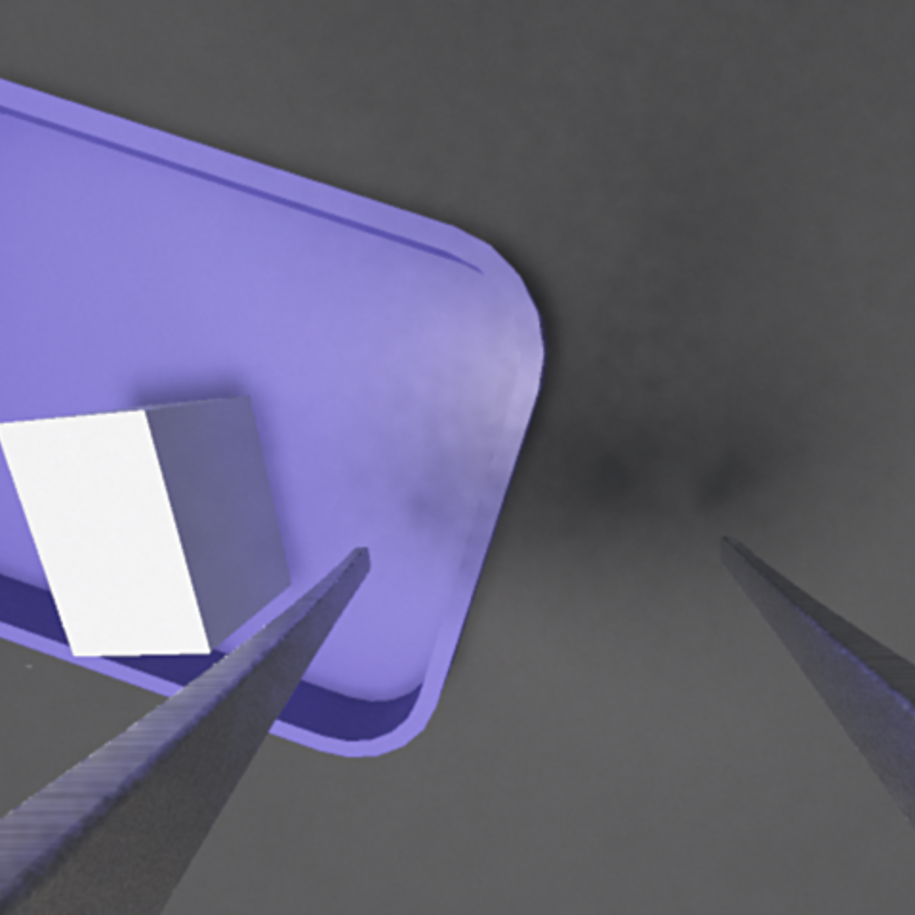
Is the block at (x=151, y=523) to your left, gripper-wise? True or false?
true
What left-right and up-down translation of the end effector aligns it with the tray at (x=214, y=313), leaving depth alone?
left 0.109 m, up 0.068 m
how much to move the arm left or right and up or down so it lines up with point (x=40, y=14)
left 0.154 m, up 0.155 m
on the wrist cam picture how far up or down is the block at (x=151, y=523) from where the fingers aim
up 0.011 m
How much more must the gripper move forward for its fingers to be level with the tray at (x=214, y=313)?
0.037 m
